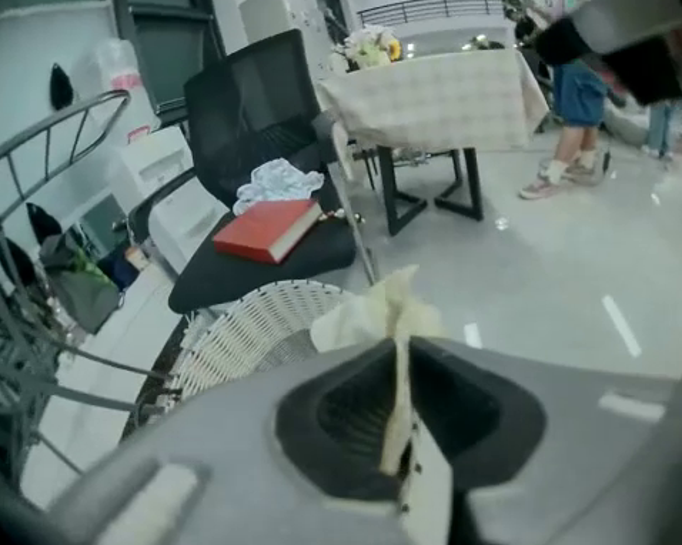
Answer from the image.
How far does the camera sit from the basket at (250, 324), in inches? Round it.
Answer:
Roughly 17 inches
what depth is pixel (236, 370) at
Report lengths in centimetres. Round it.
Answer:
Roughly 42 centimetres
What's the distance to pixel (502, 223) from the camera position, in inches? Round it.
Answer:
Roughly 34 inches
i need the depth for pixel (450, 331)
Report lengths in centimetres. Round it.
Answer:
Roughly 65 centimetres
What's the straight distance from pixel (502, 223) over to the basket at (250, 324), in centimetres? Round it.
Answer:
Roughly 111 centimetres
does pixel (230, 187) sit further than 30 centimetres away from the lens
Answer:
Yes
